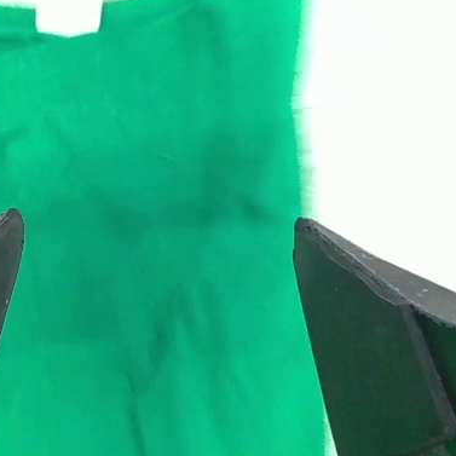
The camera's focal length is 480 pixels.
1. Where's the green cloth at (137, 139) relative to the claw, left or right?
left
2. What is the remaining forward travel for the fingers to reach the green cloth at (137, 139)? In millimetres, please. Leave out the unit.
87
